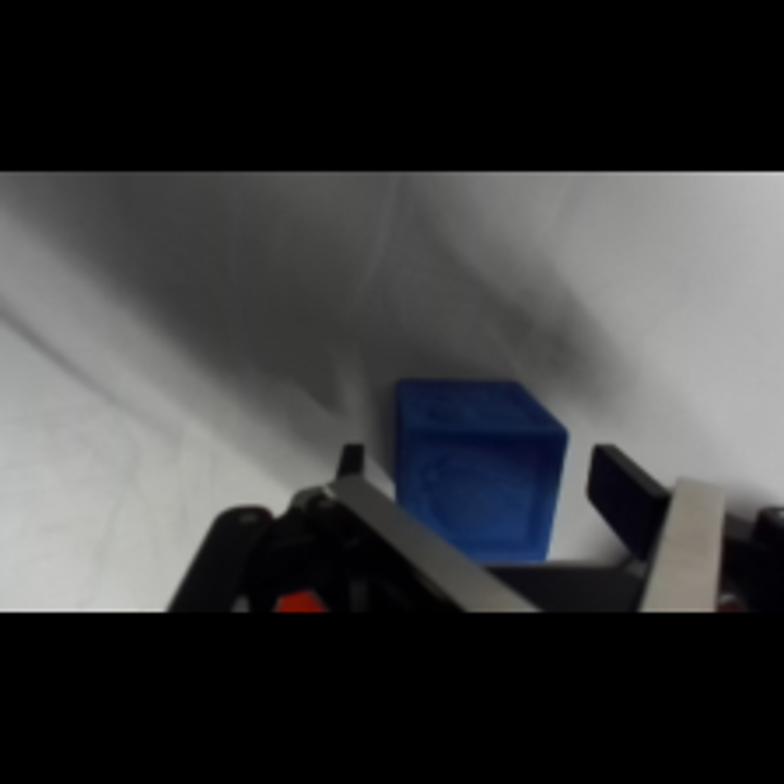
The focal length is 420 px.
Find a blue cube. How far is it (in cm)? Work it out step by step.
Location: (481, 467)
Edge pixels: (397, 472), (561, 472)
Span in pixels = 561 − 397 = 164 px
True span ≈ 5.5 cm
Distance from the camera = focal length × true span / span in pixels = 420 × 5.5 / 164 = 14.1 cm
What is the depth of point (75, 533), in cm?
20.1
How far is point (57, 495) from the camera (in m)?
0.19
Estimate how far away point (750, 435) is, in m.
0.20
